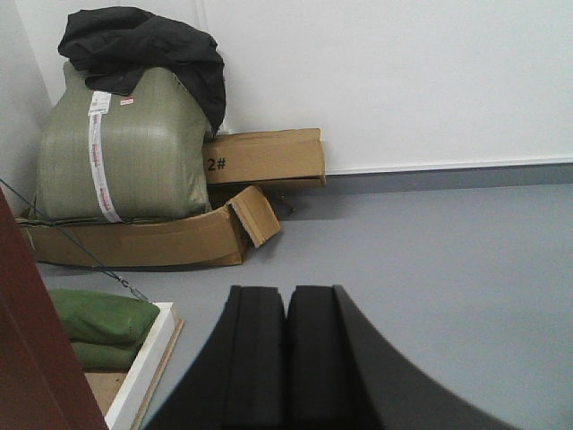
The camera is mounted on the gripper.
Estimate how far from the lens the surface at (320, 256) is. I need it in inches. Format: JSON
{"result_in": 67.6}

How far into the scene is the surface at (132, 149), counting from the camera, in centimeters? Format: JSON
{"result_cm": 154.4}

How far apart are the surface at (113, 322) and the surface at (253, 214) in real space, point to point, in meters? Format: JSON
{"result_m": 0.655}

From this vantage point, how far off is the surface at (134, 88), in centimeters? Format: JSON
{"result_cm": 164.8}

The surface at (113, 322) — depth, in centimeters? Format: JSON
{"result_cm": 124.0}

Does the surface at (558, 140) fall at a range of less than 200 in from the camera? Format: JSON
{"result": true}

